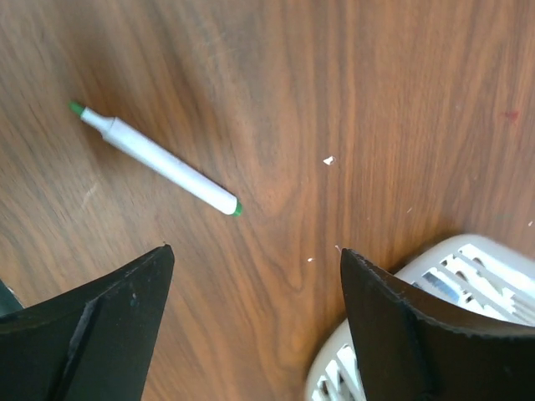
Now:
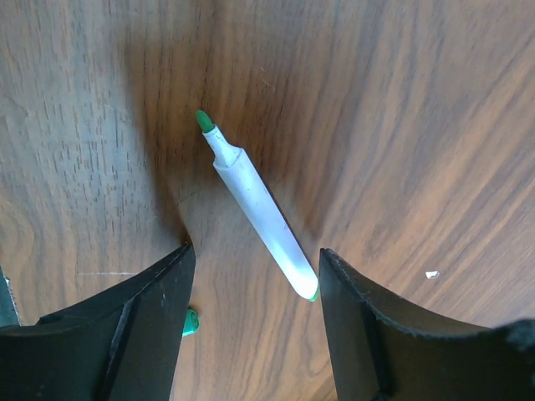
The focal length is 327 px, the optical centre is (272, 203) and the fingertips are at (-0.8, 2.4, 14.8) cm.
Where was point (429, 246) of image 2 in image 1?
[308, 137]
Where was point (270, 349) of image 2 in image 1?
[245, 278]
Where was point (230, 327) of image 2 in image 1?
[199, 269]
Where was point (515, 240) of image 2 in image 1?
[374, 105]
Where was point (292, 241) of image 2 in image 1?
[196, 174]
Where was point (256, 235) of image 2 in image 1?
[167, 180]
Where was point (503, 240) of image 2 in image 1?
[365, 109]
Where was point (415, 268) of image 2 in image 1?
[312, 160]
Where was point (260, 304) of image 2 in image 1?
[209, 239]
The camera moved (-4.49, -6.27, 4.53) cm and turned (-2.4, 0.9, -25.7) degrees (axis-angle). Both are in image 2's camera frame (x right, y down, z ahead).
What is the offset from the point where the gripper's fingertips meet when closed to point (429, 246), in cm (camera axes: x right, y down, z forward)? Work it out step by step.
Match in image 1: (308, 137)
Lens distortion: small
Without the rotation = (308, 137) rotated by (2.4, -0.9, 25.7) degrees = (331, 144)
Disparity in y = 144 − 246 = -102 px
Pixels from centre = 144 − 203 = -59 px
Depth = (focal length × move down − pixels from centre × move ahead) / disparity = (327 × (-6.27) − (-59) × 4.53) / (-102) = (-2050.29 − (-267.27)) / (-102) = -1783.02 / (-102) = 17.5 cm
Right of the camera = (x − centre x) × depth / focal length = (429 − 272) × 17.5 / 327 = 8.4 cm
Down from the camera = (y − centre y) × depth / focal length = (246 − 203) × 17.5 / 327 = 2.3 cm
Offset = (right, down, depth) − fingertips = (8.4, 2.3, 17.5) − (-0.8, 2.4, 14.8) = (9.2, -0.1, 2.7) cm
Is that point where the fingertips would close? no
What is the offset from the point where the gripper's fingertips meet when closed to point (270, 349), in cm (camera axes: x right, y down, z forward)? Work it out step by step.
Match in image 1: (245, 278)
Lens distortion: small
Without the rotation = (245, 278) rotated by (2.4, -0.9, 25.7) degrees = (214, 244)
Disparity in y = 244 − 349 = -105 px
Pixels from centre = 244 − 203 = 41 px
Depth = (focal length × move down − pixels from centre × move ahead) / disparity = (327 × (-6.27) − 41 × 4.53) / (-105) = (-2050.29 − 185.73) / (-105) = -2236.02 / (-105) = 21.3 cm
Right of the camera = (x − centre x) × depth / focal length = (270 − 272) × 21.3 / 327 = -0.1 cm
Down from the camera = (y − centre y) × depth / focal length = (349 − 203) × 21.3 / 327 = 9.5 cm
Offset = (right, down, depth) − fingertips = (-0.1, 9.5, 21.3) − (-0.8, 2.4, 14.8) = (0.7, 7.1, 6.5) cm
Is that point where the fingertips would close? no
